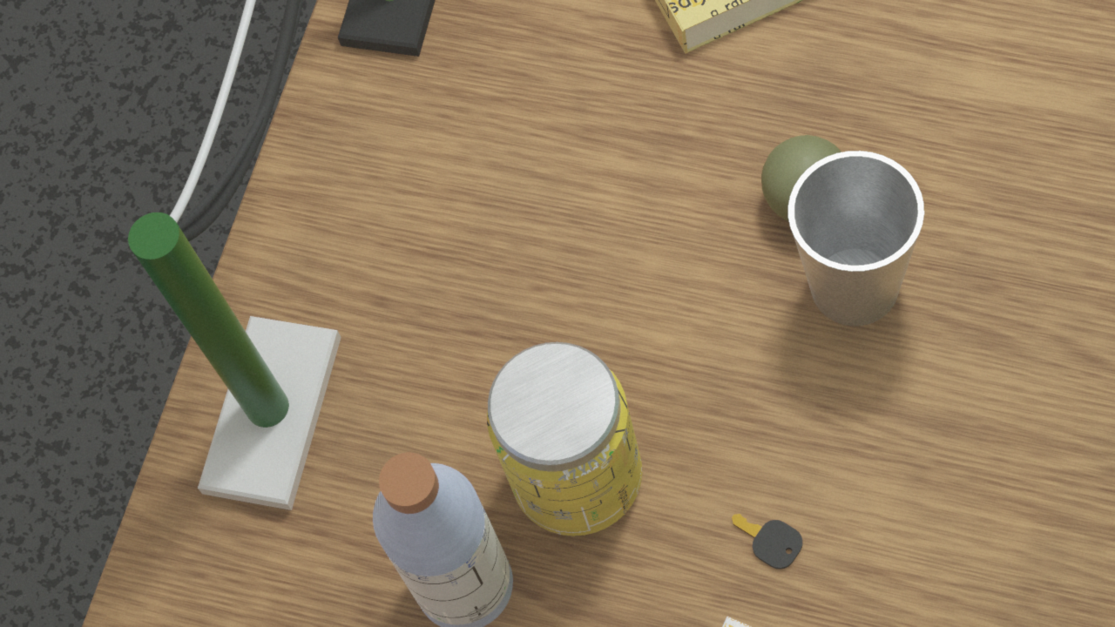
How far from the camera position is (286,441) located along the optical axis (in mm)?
1324

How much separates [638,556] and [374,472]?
17.6 cm

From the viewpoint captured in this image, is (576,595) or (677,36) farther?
(677,36)

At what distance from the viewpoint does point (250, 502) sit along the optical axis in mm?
1327

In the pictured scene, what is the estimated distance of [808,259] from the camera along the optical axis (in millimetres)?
1244

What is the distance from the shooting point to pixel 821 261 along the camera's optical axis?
48.42 inches

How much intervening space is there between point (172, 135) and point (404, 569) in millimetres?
1451

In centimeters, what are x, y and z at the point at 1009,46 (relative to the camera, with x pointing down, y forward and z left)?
(-17.6, 139.4, -29.7)

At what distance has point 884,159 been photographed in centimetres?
125.2

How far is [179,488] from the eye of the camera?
1337 mm

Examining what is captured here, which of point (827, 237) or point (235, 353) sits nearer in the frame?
point (235, 353)

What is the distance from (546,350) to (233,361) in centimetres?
18.5

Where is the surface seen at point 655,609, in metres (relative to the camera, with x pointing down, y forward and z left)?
(0.177, 1.266, -0.059)

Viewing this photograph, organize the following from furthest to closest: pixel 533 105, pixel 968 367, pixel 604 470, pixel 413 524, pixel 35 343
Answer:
pixel 35 343
pixel 533 105
pixel 968 367
pixel 604 470
pixel 413 524

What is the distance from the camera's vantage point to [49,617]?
229.6cm

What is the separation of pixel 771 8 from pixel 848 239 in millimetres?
186

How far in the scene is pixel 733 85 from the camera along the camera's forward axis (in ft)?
4.62
